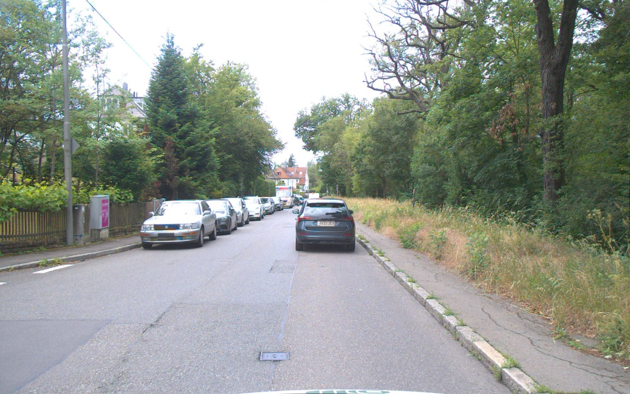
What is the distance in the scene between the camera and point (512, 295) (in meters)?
7.78

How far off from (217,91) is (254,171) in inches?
463

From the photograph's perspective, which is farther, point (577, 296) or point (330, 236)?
point (330, 236)

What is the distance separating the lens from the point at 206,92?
43.2 metres

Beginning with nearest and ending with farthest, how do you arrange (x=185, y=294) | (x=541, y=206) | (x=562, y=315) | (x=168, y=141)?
1. (x=562, y=315)
2. (x=185, y=294)
3. (x=541, y=206)
4. (x=168, y=141)

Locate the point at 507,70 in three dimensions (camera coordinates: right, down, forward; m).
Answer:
(7.39, -4.64, 20.95)

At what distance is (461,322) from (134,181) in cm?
1724

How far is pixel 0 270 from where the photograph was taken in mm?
10557

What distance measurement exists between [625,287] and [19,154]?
22237 mm

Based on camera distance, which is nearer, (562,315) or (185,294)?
(562,315)

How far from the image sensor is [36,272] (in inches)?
423

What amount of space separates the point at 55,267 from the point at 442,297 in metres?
8.56

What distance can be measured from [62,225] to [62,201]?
0.89 meters

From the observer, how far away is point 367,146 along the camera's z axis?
144 feet

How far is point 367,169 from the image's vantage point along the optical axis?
168ft

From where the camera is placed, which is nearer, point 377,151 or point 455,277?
point 455,277

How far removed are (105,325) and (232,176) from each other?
42.8 meters

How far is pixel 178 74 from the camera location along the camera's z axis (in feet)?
102

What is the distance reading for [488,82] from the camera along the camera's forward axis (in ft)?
69.1

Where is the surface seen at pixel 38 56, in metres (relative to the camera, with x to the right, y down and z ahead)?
(-8.15, -3.79, 15.33)

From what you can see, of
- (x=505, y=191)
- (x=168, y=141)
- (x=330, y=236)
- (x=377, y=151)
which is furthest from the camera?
(x=377, y=151)

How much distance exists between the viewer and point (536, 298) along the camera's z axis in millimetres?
6967

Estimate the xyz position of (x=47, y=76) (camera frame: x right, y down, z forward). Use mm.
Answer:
(-8034, -3287, 15613)
